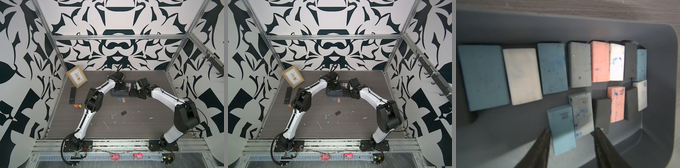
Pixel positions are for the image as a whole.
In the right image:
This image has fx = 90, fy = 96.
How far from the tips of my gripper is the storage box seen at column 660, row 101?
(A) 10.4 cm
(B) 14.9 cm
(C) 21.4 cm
B
